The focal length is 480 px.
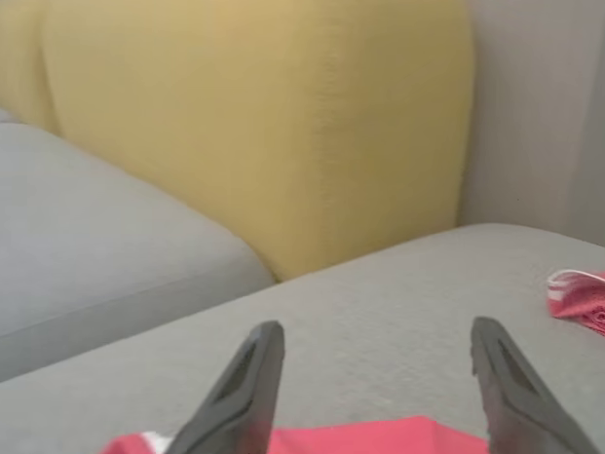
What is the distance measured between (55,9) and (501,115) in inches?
42.39

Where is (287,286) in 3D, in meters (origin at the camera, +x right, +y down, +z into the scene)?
(-0.013, 0.056, 0.444)

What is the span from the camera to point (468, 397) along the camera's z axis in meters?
0.268

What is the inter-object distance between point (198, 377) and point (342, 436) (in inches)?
5.56

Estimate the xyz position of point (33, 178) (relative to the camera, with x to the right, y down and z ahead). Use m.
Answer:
(-0.411, -0.071, 0.810)

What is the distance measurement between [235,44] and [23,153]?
1.864 feet

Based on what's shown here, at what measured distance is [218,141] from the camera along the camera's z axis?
2.336 ft

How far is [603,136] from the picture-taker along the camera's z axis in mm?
663

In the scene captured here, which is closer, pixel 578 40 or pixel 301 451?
pixel 301 451

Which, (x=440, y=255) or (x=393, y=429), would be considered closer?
(x=393, y=429)

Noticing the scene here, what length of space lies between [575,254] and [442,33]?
32.5 cm

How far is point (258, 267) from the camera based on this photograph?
2.104 ft

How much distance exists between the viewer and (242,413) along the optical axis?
79 mm

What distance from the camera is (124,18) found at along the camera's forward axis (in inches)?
35.70

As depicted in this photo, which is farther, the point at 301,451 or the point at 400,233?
the point at 400,233

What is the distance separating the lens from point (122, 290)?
0.516 metres

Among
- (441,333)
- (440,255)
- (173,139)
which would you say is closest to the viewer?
(441,333)

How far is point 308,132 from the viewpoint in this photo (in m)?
0.575

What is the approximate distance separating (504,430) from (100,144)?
1182 millimetres

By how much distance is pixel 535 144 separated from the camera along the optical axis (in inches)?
26.16

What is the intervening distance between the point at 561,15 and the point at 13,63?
1538 mm

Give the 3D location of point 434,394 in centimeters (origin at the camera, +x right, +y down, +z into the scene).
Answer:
(7.9, 10.1, 27.2)

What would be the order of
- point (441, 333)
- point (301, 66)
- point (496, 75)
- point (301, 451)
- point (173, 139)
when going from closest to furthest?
point (301, 451), point (441, 333), point (301, 66), point (496, 75), point (173, 139)
